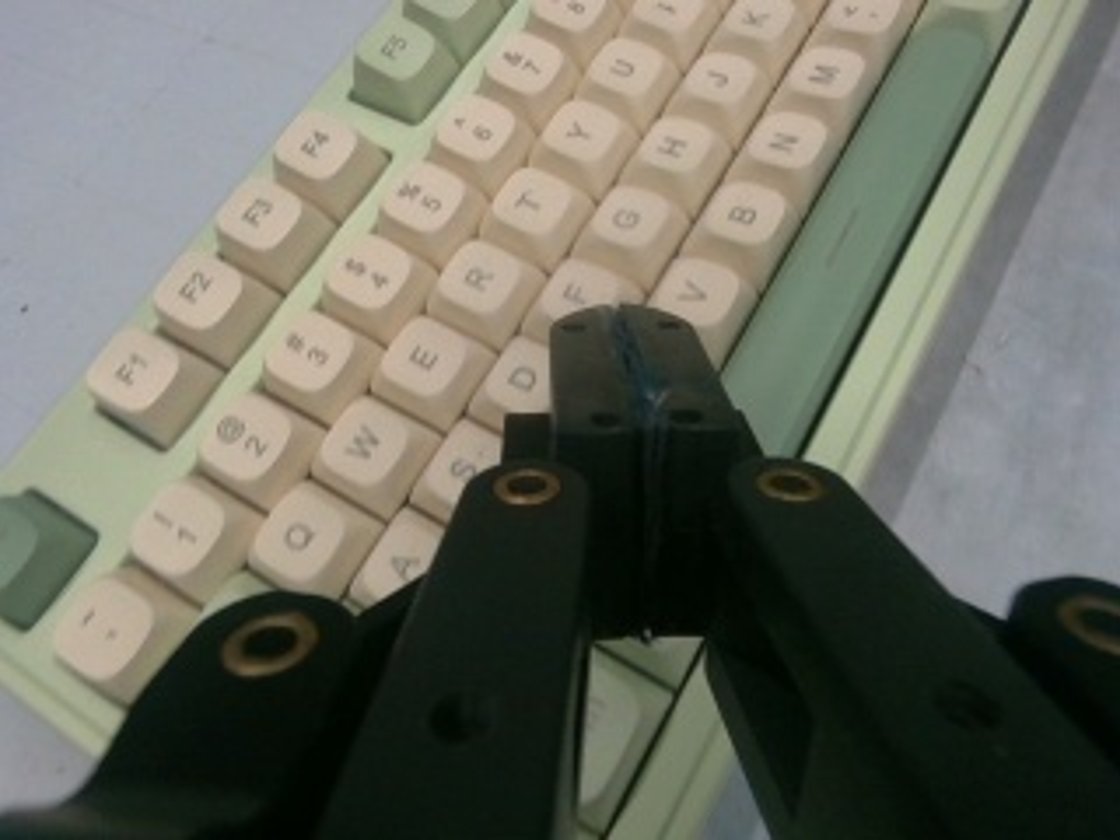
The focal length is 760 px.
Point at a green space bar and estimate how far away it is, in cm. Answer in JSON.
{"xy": [789, 358], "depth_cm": 13.0}
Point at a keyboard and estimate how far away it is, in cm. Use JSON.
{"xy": [726, 162], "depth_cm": 15.1}
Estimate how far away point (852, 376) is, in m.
0.13
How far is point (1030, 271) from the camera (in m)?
0.16
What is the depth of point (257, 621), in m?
0.06
